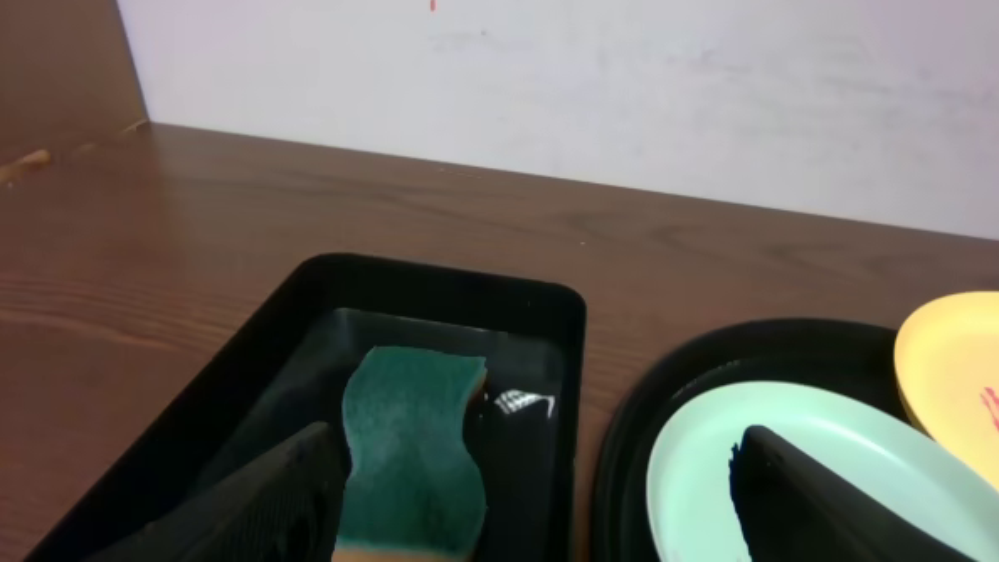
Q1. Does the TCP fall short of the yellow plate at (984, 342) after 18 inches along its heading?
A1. no

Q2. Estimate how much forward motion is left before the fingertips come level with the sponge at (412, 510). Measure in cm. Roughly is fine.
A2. 9

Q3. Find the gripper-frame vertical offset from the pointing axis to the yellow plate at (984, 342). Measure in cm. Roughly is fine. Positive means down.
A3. 14

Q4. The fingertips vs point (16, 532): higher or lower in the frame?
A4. higher

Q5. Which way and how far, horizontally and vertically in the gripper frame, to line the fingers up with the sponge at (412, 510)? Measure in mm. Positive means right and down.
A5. [-52, 122]

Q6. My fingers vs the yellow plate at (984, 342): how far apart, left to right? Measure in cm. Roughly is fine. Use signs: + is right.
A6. 30

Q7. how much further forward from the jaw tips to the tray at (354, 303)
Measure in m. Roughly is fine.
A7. 0.26

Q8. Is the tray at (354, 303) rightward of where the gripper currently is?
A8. no

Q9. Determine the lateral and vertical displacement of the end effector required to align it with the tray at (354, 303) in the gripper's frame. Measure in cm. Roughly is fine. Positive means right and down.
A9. [-13, 12]

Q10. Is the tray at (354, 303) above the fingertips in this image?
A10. yes

